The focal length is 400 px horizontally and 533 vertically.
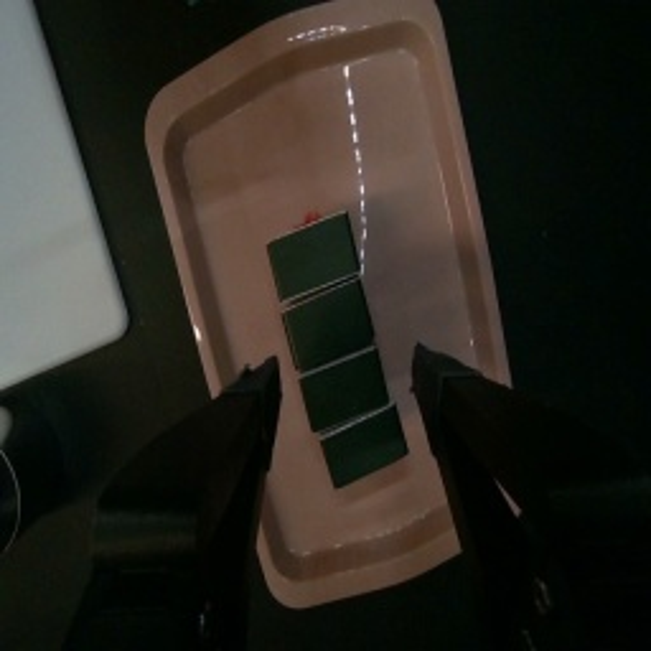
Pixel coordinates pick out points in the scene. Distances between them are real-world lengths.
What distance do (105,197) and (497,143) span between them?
7.87 inches

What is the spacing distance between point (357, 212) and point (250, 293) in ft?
0.208

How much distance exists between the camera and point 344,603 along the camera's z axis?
230mm

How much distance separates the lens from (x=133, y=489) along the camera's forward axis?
0.244ft

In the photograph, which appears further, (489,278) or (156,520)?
(489,278)

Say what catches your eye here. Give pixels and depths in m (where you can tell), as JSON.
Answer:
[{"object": "pink tray", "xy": [219, 156], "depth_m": 0.198}, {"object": "sushi roll", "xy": [331, 344]}]

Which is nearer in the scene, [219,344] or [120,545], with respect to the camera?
[120,545]

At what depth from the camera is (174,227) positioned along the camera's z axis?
19.7 cm

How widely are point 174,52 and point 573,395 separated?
0.815 feet

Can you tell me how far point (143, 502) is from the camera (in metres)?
0.072

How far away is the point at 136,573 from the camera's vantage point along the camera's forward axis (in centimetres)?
7.0

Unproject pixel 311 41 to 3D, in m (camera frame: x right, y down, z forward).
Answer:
(-0.008, -0.101, 0.187)

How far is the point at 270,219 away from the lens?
0.662ft

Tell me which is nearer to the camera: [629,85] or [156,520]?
[156,520]

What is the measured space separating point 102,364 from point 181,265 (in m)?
0.062

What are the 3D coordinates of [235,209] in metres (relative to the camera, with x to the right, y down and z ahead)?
(-0.047, -0.044, 0.202)

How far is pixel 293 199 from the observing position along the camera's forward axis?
0.201m

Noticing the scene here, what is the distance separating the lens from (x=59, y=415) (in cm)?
21.4
